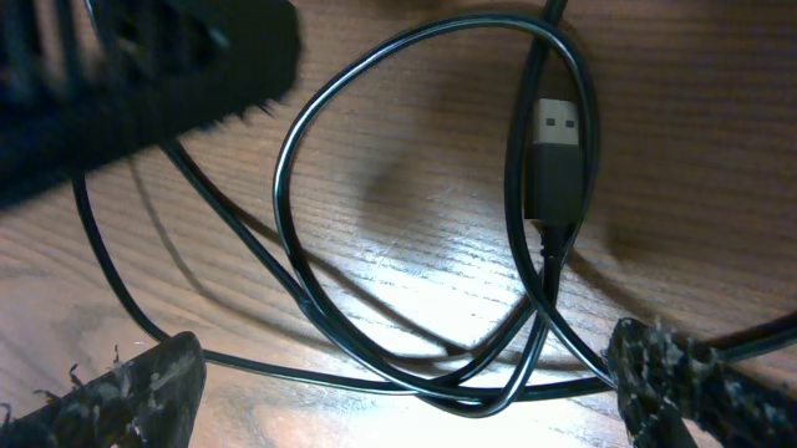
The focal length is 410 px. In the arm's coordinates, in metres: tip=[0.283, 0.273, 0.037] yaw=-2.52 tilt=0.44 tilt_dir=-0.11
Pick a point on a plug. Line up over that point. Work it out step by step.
Plug: at (554, 157)
Where the gripper would land: (441, 306)
Error right in the image ~ 0.033 m
Error up in the image ~ 0.050 m
Image right, in the arm's axes = (cos(yaw), sin(yaw)) = (cos(-2.52), sin(-2.52)) = (-0.813, -0.582)
Image up, in the arm's axes = (-sin(yaw), cos(yaw)) = (0.582, -0.813)
Move = error right * image right + error up * image up = 0.033 * (-0.813, -0.582) + 0.050 * (0.582, -0.813) = (0.002, -0.060) m
Goal = tip + move = (0.283, 0.273) + (0.002, -0.060) = (0.285, 0.213) m
Distance to move = sqrt(0.002**2 + (-0.060)**2) = 0.060 m
Lined up before the move (within 0.02 m)? 0.060 >= 0.02, so no
